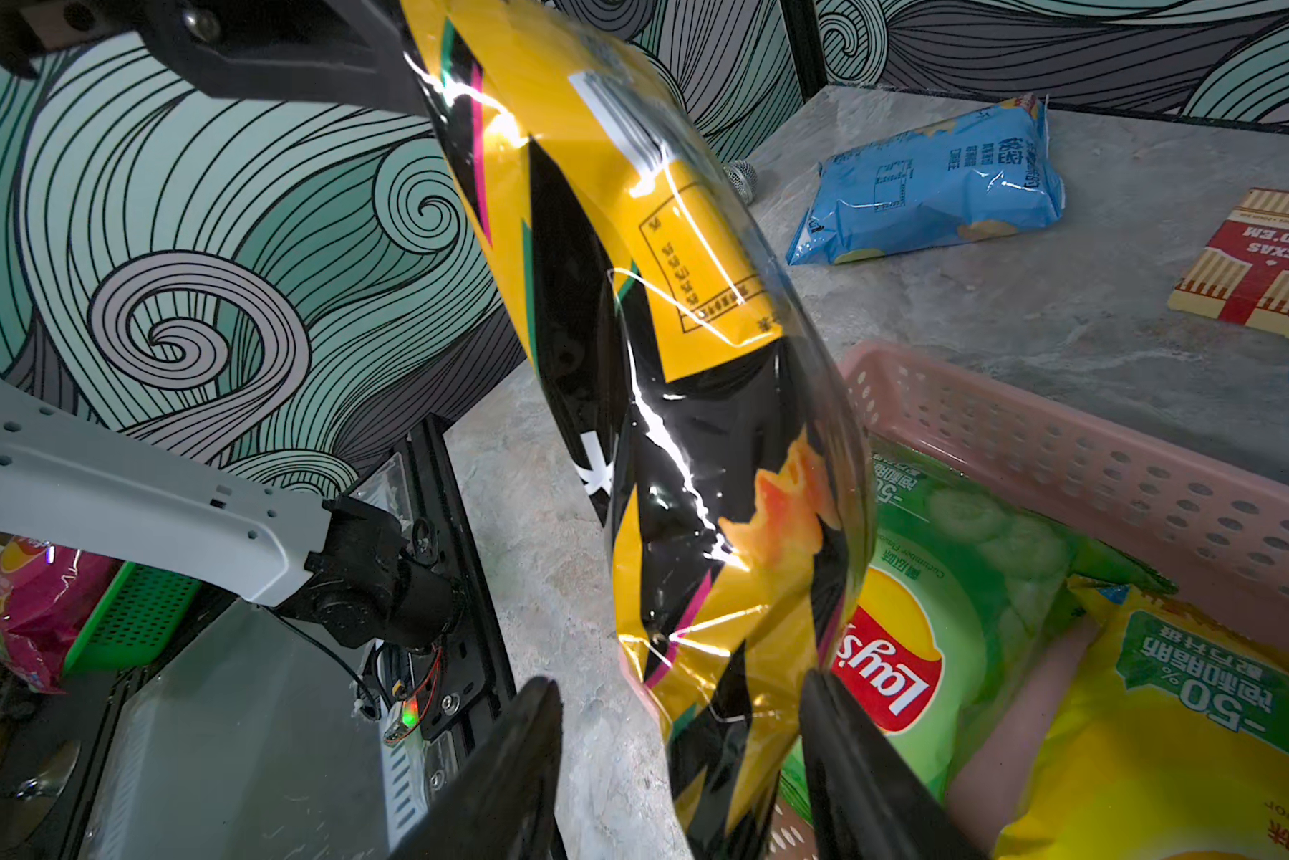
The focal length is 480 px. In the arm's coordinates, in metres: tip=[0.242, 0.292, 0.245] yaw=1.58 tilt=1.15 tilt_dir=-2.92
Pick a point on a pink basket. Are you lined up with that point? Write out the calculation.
Pink basket: at (1243, 539)
Going straight down, the gripper lands at: (858, 772)
Gap right in the picture ≈ 0.198 m
Gap up in the picture ≈ 0.081 m
Picture right, in the arm's axes = (cos(yaw), sin(yaw)) = (cos(1.58), sin(1.58)) = (-0.009, 1.000)
Picture up, in the arm's axes = (-sin(yaw), cos(yaw)) = (-1.000, -0.009)
Move = gap right × picture right + gap up × picture up = 0.198 × (-0.009, 1.000) + 0.081 × (-1.000, -0.009) = (-0.083, 0.197) m
Goal = tip + move = (0.242, 0.292) + (-0.083, 0.197) = (0.159, 0.489) m
Distance to move = √((-0.083)² + 0.197²) = 0.214 m
Lined up (within 0.02 m)? 0.214 ≥ 0.02, so no
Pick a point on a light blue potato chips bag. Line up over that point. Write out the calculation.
Light blue potato chips bag: at (957, 180)
Going straight down, the gripper lands at: (858, 772)
Gap right in the picture ≈ 0.160 m
Gap up in the picture ≈ 0.358 m
Picture right, in the arm's axes = (cos(yaw), sin(yaw)) = (cos(1.58), sin(1.58)) = (-0.009, 1.000)
Picture up, in the arm's axes = (-sin(yaw), cos(yaw)) = (-1.000, -0.009)
Move = gap right × picture right + gap up × picture up = 0.160 × (-0.009, 1.000) + 0.358 × (-1.000, -0.009) = (-0.359, 0.157) m
Goal = tip + move = (0.242, 0.292) + (-0.359, 0.157) = (-0.117, 0.449) m
Distance to move = √((-0.359)² + 0.157²) = 0.392 m
Lined up before the move (within 0.02 m)? 0.392 ≥ 0.02, so no
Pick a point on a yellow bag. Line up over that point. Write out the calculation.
Yellow bag: at (1191, 760)
Going straight down, the gripper lands at: (858, 772)
Gap right in the picture ≈ 0.126 m
Gap up in the picture ≈ -0.002 m
Picture right, in the arm's axes = (cos(yaw), sin(yaw)) = (cos(1.58), sin(1.58)) = (-0.009, 1.000)
Picture up, in the arm's axes = (-sin(yaw), cos(yaw)) = (-1.000, -0.009)
Move = gap right × picture right + gap up × picture up = 0.126 × (-0.009, 1.000) + (-0.002) × (-1.000, -0.009) = (0.001, 0.126) m
Goal = tip + move = (0.242, 0.292) + (0.001, 0.126) = (0.243, 0.418) m
Distance to move = √(0.001² + 0.126²) = 0.126 m
Lined up before the move (within 0.02 m)? 0.126 ≥ 0.02, so no
